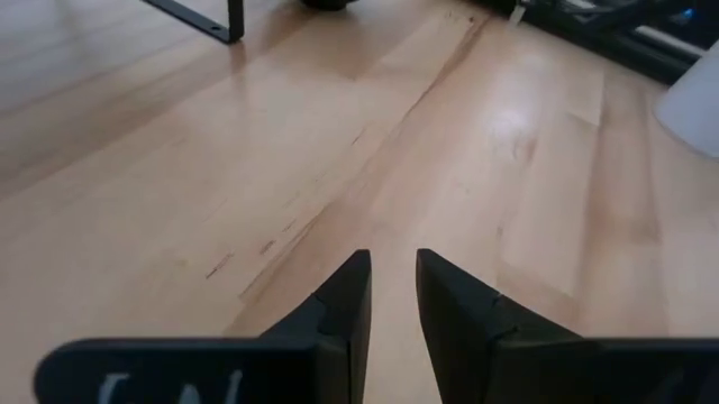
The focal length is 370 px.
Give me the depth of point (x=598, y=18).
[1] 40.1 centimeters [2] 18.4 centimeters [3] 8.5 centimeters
[1]
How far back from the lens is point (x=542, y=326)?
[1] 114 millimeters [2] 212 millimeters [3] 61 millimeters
[3]
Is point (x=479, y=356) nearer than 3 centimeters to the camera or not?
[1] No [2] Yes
[1]
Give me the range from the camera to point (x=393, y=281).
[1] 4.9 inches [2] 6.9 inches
[2]
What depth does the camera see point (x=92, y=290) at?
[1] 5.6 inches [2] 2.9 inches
[1]
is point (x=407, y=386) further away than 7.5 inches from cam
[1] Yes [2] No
[2]
